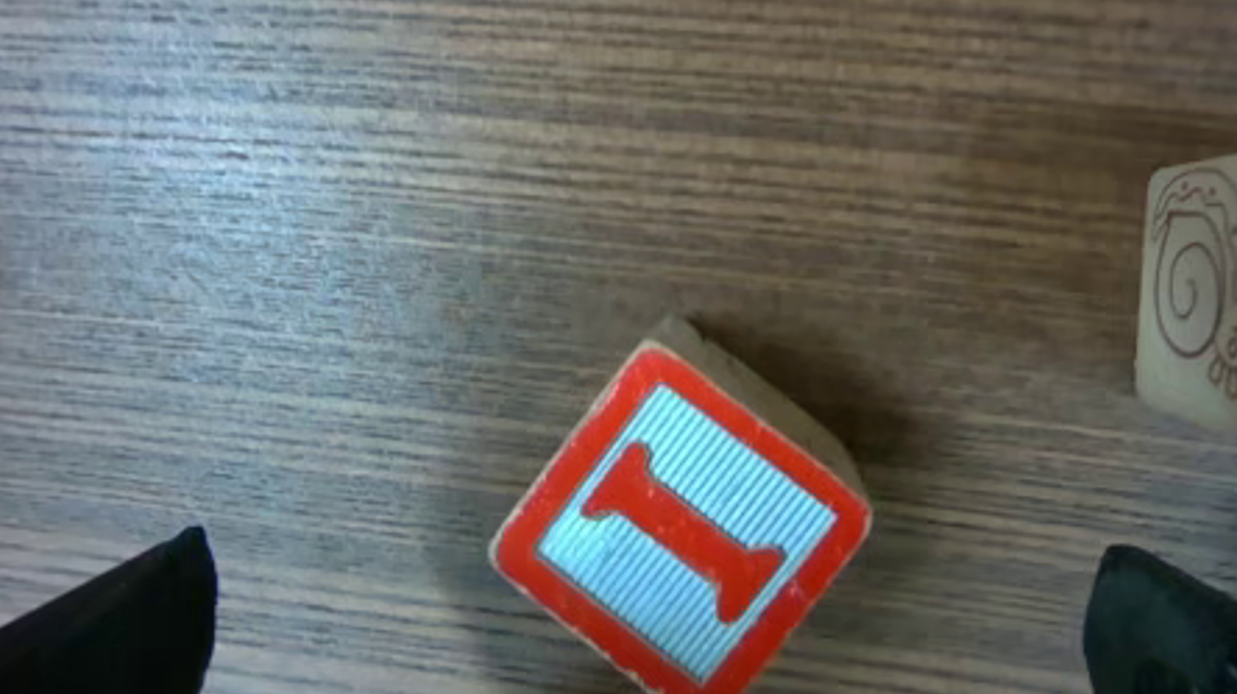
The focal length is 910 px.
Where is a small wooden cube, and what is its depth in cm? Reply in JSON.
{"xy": [689, 525], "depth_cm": 9.2}
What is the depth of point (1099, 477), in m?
0.117
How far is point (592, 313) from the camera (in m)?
0.124
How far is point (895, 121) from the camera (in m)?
0.119
